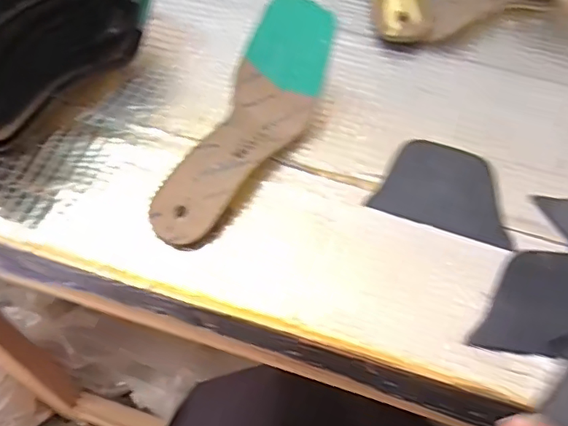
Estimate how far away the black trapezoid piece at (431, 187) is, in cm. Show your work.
Edge pixels: (365, 203), (513, 249)
Actual size ~ 12.8 cm
Size in pixels = sqrt((513 - 365)**2 + (249 - 203)**2) = 155 px
Focal length ~ 550 px
Depth = focal length * actual size / size in pixels = 550 * 12.8 / 155 = 45.4 cm
